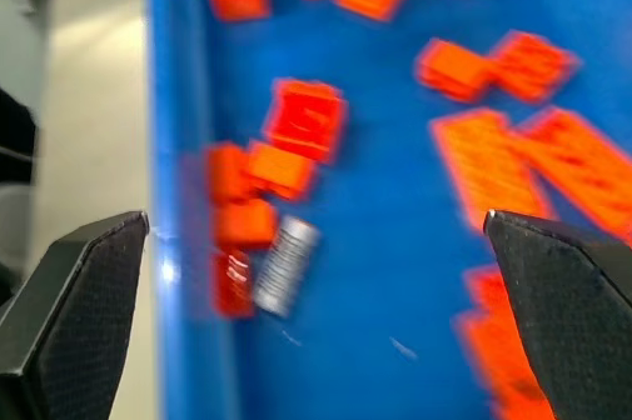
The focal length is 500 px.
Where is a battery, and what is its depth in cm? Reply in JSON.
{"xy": [275, 286], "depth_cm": 23.4}
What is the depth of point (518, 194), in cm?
22.6
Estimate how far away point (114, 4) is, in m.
0.354
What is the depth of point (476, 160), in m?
0.235
